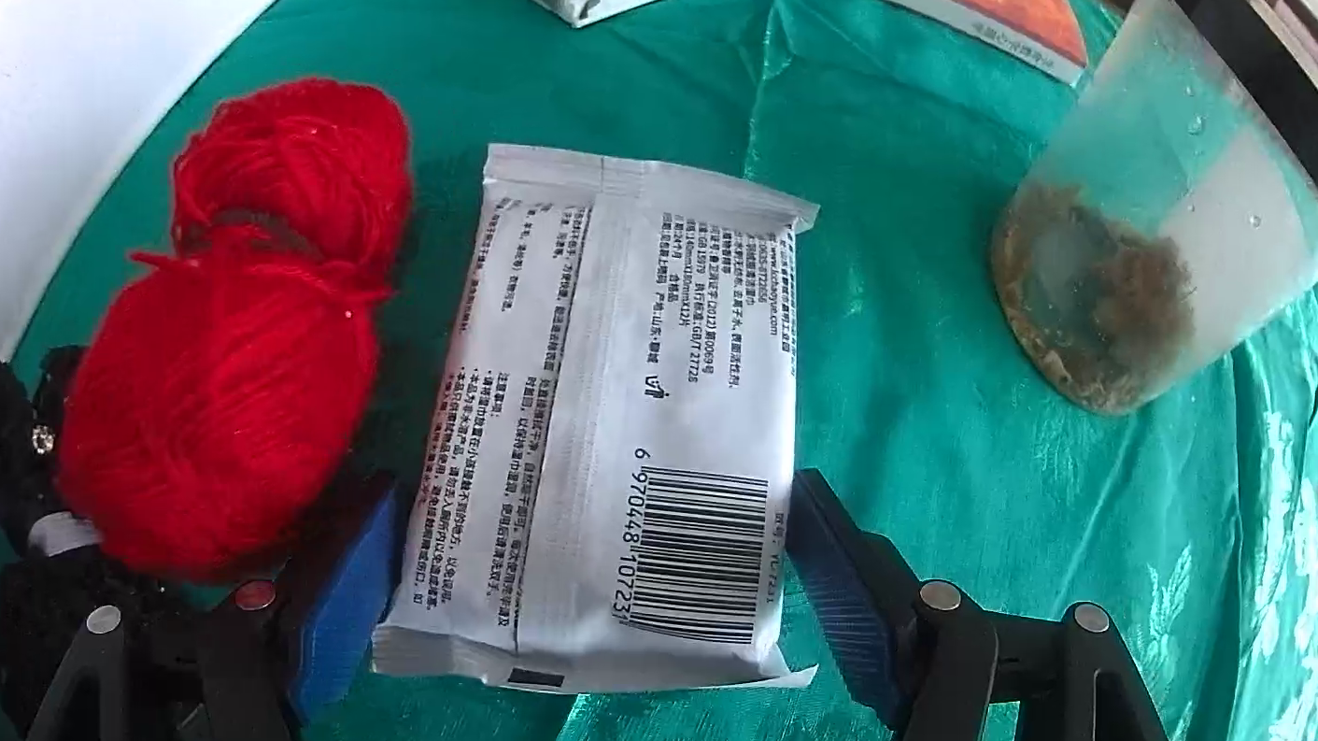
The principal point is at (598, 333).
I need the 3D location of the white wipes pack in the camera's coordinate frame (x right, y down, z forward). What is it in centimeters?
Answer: (0.1, 3.4, 9.4)
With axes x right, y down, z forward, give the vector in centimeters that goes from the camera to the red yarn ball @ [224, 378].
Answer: (-5.6, 0.8, 7.5)
